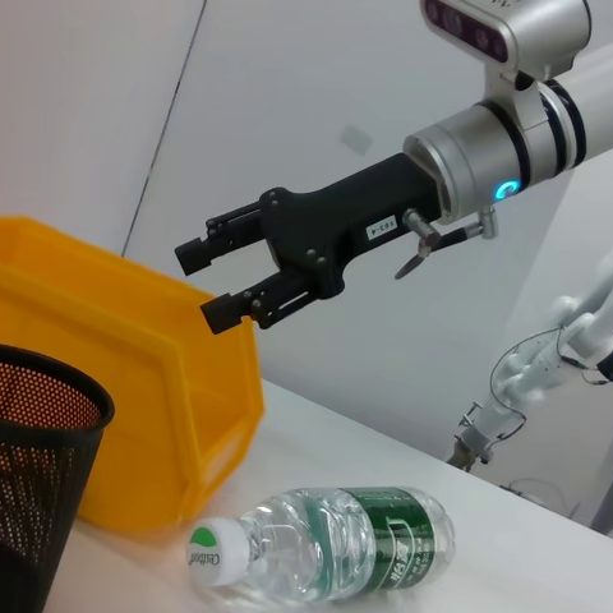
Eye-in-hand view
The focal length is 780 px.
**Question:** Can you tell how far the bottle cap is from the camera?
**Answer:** 37.8 cm or so.

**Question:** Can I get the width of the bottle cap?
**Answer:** Somewhere near 3.2 cm.

